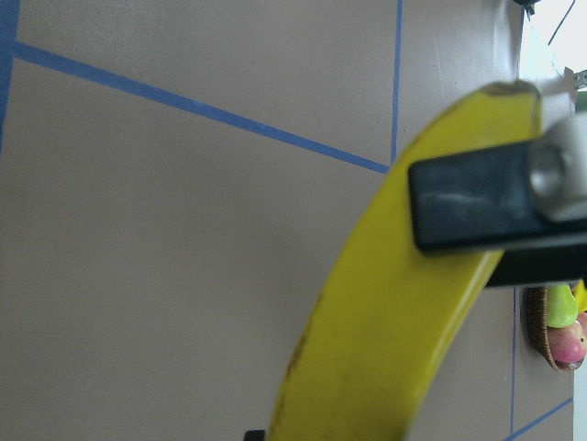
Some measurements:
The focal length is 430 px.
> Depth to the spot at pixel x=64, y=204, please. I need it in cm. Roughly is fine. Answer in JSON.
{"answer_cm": 27}
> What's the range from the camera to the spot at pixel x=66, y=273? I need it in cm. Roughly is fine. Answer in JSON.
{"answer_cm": 27}
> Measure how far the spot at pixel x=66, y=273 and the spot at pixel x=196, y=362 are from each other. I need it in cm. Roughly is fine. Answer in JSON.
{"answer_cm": 12}
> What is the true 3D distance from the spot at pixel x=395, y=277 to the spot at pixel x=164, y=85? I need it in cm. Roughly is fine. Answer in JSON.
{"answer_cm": 27}
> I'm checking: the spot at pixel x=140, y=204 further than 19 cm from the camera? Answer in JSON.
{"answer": true}
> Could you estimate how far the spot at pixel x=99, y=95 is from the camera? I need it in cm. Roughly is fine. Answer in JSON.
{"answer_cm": 28}
